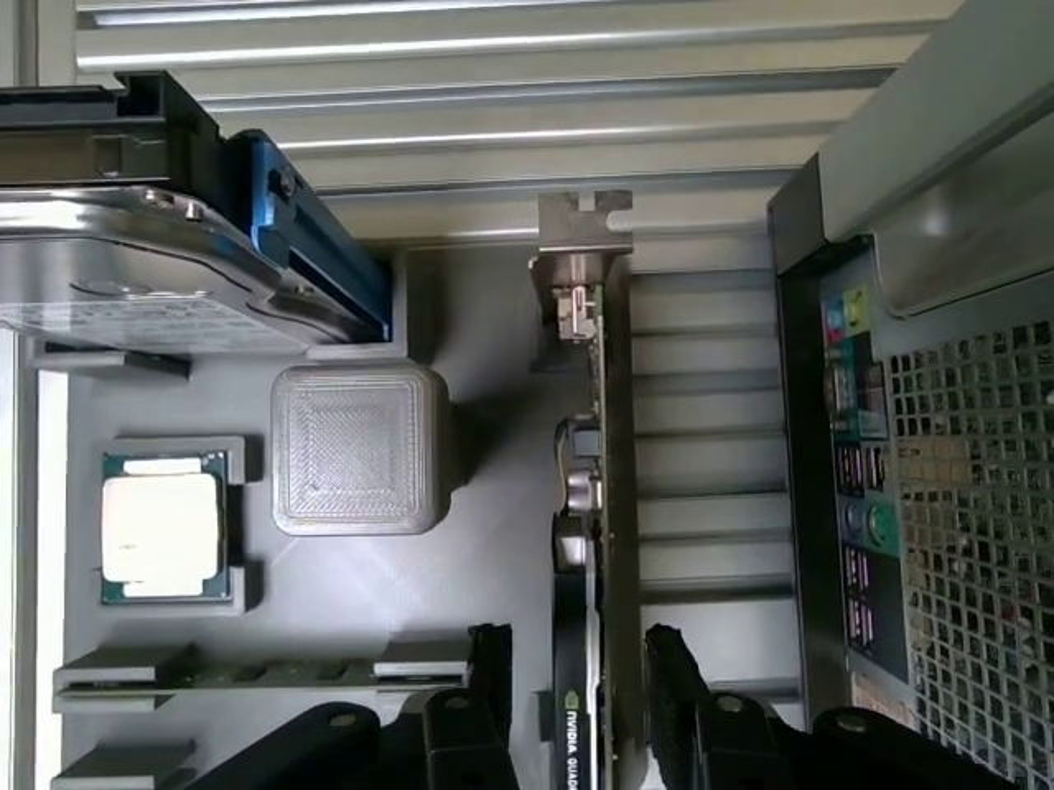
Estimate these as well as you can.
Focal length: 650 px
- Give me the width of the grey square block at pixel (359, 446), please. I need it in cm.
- About 2.9 centimetres, judging by the image.
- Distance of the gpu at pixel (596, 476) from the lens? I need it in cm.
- Depth: 17.0 centimetres.
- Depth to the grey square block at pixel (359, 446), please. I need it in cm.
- I'd say 10.6 centimetres.
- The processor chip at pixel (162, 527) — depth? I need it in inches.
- Somewhere near 9.1 inches.
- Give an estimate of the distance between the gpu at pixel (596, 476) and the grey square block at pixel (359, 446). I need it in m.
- It comes to 0.080 metres.
